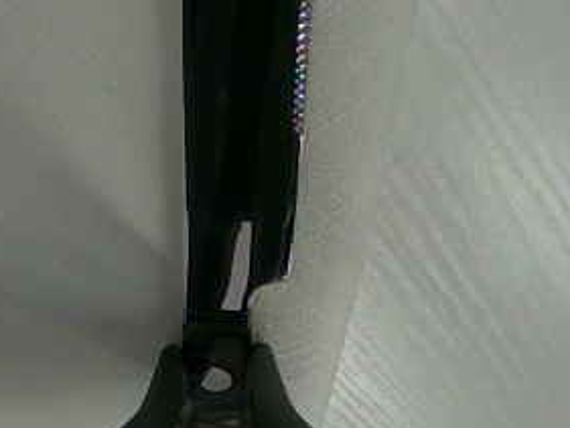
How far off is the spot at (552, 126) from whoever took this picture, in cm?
around 14.7 centimeters
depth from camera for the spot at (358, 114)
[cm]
around 13.1 centimeters
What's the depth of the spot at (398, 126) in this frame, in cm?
around 13.6 centimeters
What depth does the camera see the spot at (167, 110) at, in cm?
around 12.0 centimeters
